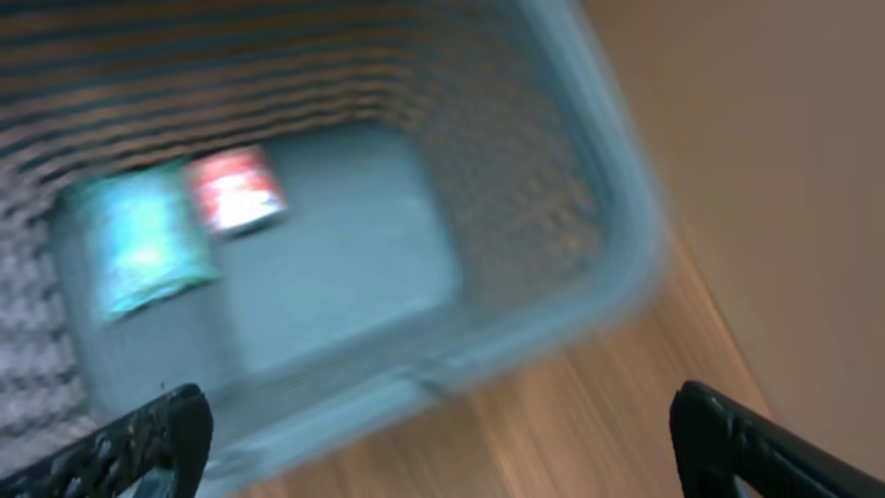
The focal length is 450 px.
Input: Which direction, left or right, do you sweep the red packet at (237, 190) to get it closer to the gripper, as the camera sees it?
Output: Right.
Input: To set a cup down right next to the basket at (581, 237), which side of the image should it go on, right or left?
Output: Right.
